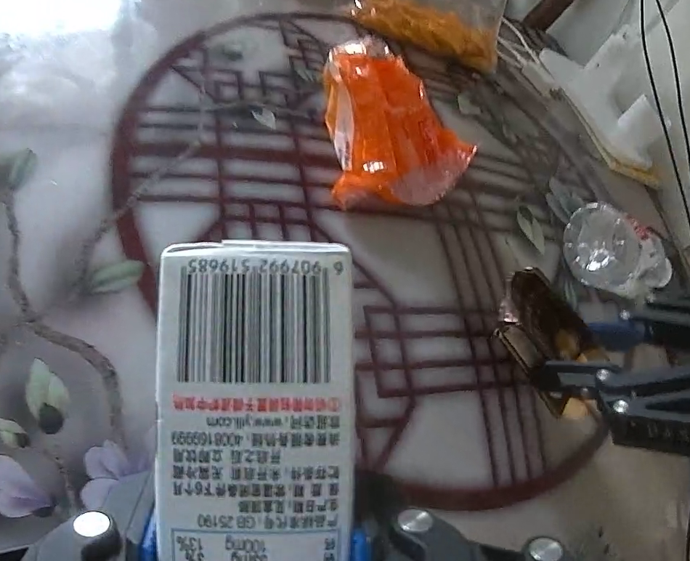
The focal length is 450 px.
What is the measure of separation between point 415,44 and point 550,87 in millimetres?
200

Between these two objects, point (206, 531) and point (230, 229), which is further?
point (230, 229)

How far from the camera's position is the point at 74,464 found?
5.77 inches

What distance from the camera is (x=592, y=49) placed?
59.8 cm

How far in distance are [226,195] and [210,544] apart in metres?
0.198

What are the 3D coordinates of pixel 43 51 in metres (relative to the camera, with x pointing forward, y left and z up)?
(0.247, 0.212, 0.182)

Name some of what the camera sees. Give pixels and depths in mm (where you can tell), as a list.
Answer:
- milk carton (256, 451): 74 mm
- clear plastic bottle (612, 251)
- crumpled orange wrapper (387, 128): 262 mm

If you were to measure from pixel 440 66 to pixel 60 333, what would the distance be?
16.13 inches

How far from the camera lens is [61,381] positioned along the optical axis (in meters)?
0.160

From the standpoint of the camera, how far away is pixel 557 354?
223 mm

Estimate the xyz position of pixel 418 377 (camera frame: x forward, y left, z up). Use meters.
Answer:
(0.229, -0.040, -0.050)

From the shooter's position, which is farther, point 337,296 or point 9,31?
point 9,31

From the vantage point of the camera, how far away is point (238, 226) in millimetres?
231

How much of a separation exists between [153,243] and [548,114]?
0.462 m

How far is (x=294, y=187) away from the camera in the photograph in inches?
10.13

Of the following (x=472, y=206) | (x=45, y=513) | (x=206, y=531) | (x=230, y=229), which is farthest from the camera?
(x=472, y=206)

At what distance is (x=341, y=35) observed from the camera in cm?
37.2

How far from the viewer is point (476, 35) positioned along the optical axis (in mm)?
403
